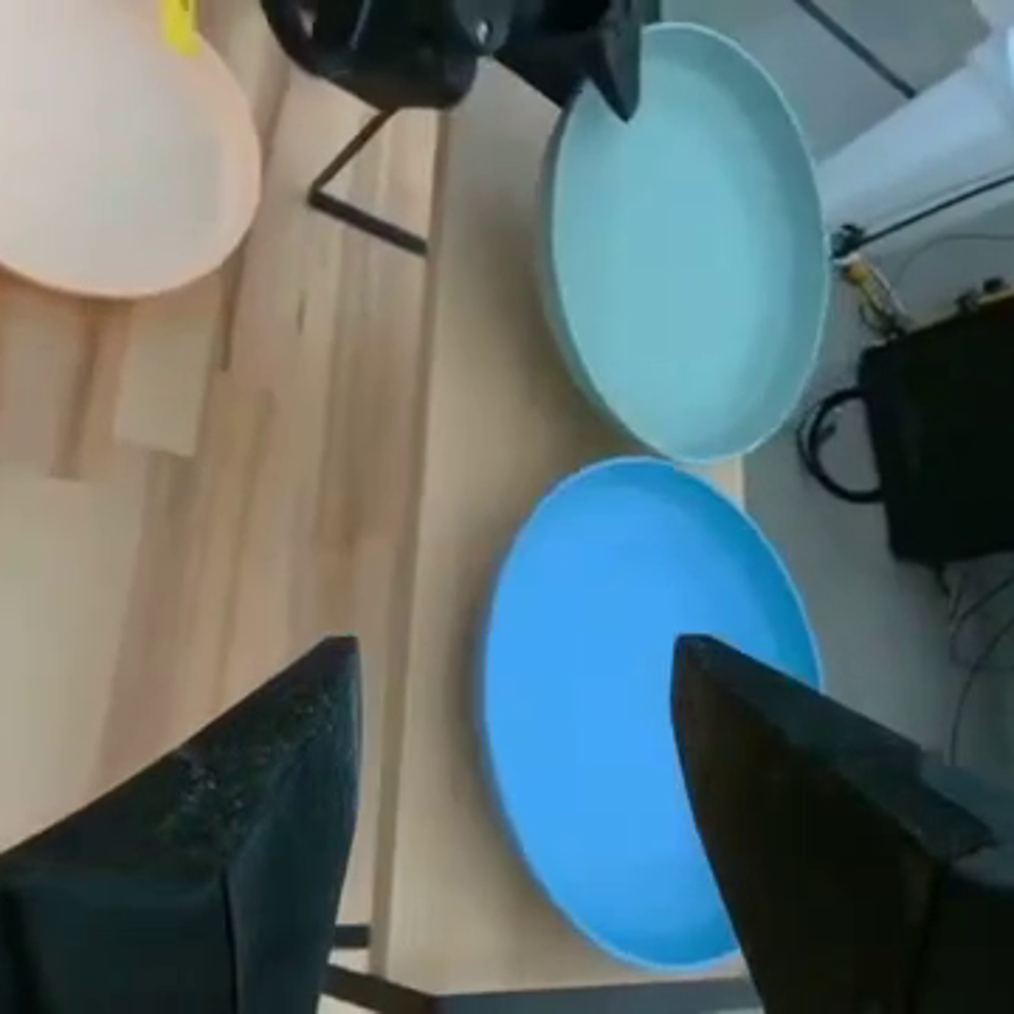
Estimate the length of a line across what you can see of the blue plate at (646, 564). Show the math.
True size ≈ 18.6 cm
Opposite edges: (569, 915), (705, 483)
Size in pixels = sqrt((705 - 569)^2 + (915 - 483)^2) = 453 px
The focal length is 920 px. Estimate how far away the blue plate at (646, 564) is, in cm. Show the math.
Distance from the camera = focal length * true size / size in pixels = 920 * 18.6 / 453 = 37.8 cm
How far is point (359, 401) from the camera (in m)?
0.525
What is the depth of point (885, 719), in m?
2.125
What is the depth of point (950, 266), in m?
2.902
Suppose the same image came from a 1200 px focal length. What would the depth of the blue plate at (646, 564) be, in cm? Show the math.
Distance from the camera = focal length * true size / size in pixels = 1200 * 18.6 / 453 = 49.3 cm
